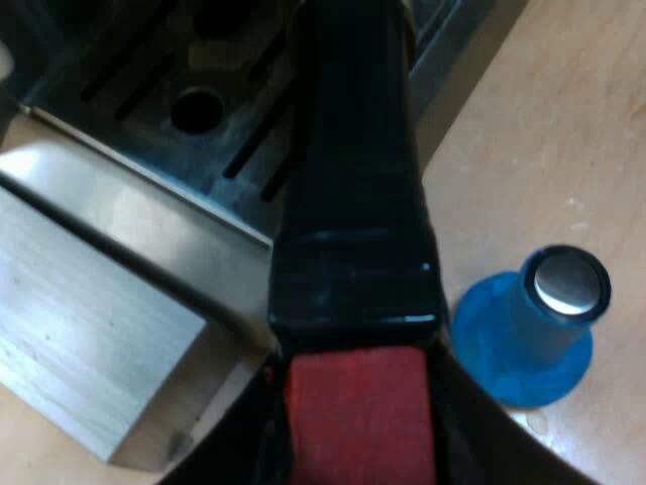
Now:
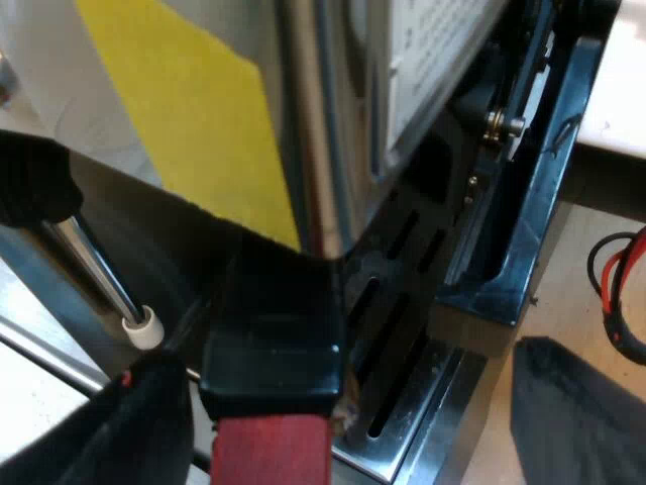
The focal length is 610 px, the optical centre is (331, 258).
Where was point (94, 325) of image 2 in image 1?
out of view
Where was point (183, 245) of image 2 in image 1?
out of view
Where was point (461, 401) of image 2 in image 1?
hidden
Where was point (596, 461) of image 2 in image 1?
on the gripper
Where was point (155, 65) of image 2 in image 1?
out of view
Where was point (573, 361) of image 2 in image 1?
on the gripper
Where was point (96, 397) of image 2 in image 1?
on the gripper
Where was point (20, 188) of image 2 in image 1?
out of view
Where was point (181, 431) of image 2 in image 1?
on the gripper
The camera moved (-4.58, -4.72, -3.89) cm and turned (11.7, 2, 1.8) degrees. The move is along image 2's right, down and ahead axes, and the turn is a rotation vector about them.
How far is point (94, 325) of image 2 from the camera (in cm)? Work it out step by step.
Same point in image 1: out of view, so can't triangulate
Depth ≈ 22.8 cm
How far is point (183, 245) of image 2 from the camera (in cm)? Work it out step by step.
Same point in image 1: out of view, so can't triangulate
Depth ≈ 24.7 cm
